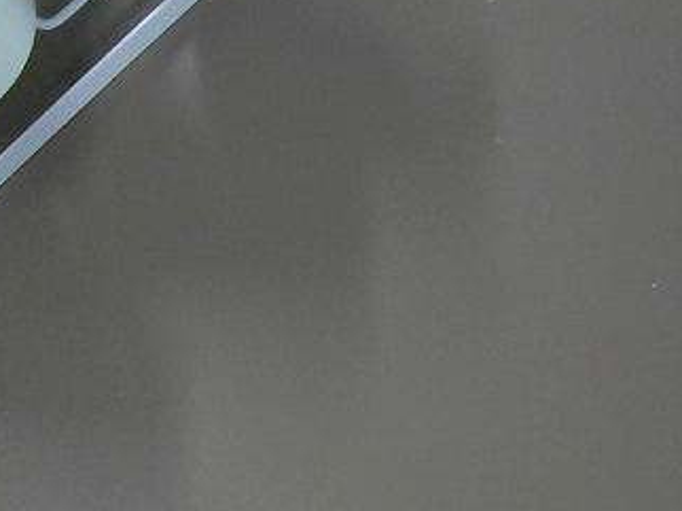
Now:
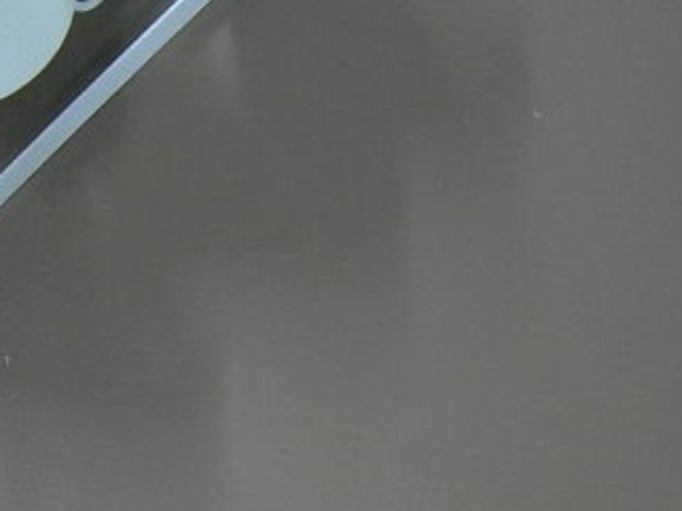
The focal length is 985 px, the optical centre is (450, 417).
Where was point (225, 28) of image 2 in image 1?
[191, 46]
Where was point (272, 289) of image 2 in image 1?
[235, 307]
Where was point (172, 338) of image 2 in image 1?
[136, 353]
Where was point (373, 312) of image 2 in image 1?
[335, 332]
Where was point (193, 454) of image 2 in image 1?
[156, 469]
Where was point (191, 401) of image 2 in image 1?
[155, 416]
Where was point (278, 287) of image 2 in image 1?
[241, 305]
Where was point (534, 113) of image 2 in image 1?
[496, 138]
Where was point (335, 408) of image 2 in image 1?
[297, 425]
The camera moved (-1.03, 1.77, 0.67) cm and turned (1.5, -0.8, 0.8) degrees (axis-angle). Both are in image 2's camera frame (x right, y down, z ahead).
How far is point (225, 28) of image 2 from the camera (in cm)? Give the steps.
Match in image 1: (191, 46)
Lens distortion: small
Corrected for the turn = (191, 46) rotated by (-1.5, 0.8, -0.8) degrees = (203, 80)
Parallax in y = 80 - 28 = 52 px
Pixels from centre = 80 - 417 = -337 px
Depth = (focal length * move down - pixels from centre * move ahead) / parallax = (985 * 1.77 - (-337) * 0.67) / 52 = (1743.45 - (-225.79)) / 52 = 1969.24 / 52 = 37.9 cm
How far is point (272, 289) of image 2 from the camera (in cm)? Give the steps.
Match in image 1: (235, 307)
Lens distortion: small
Corrected for the turn = (235, 307) rotated by (-1.5, 0.8, -0.8) degrees = (249, 336)
Parallax in y = 336 - 289 = 47 px
Pixels from centre = 336 - 417 = -81 px
Depth = (focal length * move down - pixels from centre * move ahead) / parallax = (985 * 1.77 - (-81) * 0.67) / 47 = (1743.45 - (-54.27)) / 47 = 1797.72 / 47 = 38.2 cm
